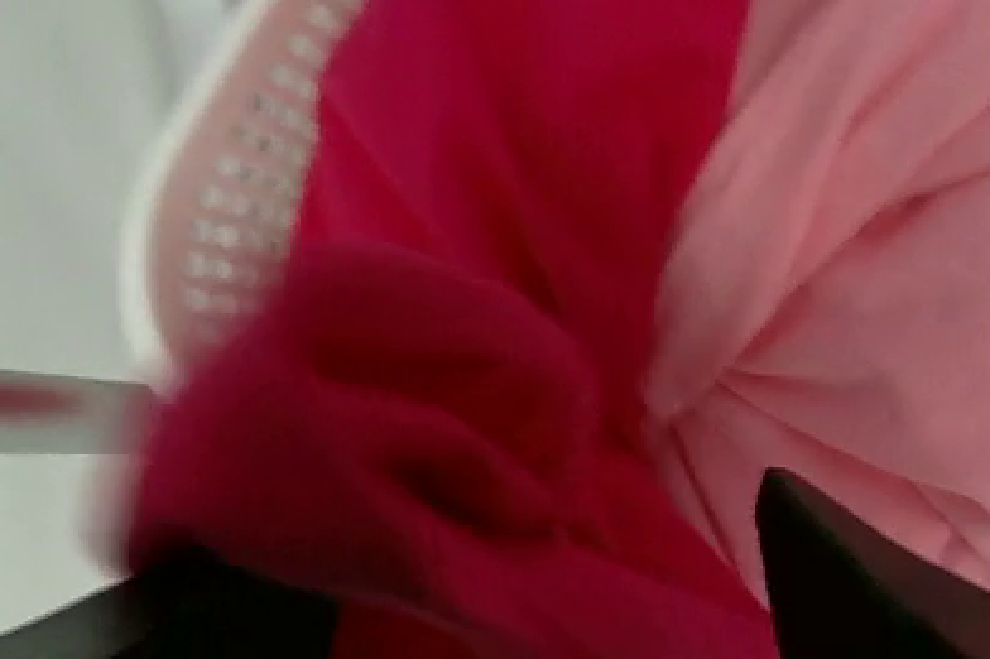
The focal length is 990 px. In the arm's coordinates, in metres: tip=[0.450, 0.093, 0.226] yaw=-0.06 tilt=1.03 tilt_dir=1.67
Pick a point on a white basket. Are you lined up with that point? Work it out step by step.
White basket: at (251, 188)
Going straight down, the gripper lands at: (556, 481)
Gap right in the picture ≈ -0.148 m
Gap up in the picture ≈ 0.102 m
Picture right, in the arm's axes = (cos(yaw), sin(yaw)) = (cos(-0.06), sin(-0.06)) = (0.998, -0.060)
Picture up, in the arm's axes = (-sin(yaw), cos(yaw)) = (0.060, 0.998)
Move = gap right × picture right + gap up × picture up = -0.148 × (0.998, -0.060) + 0.102 × (0.060, 0.998) = (-0.142, 0.111) m
New position = tip + move = (0.450, 0.093) + (-0.142, 0.111) = (0.308, 0.204) m
Length of the move = √((-0.142)² + 0.111²) = 0.180 m
Lined up (within 0.02 m)? 0.180 ≥ 0.02, so no
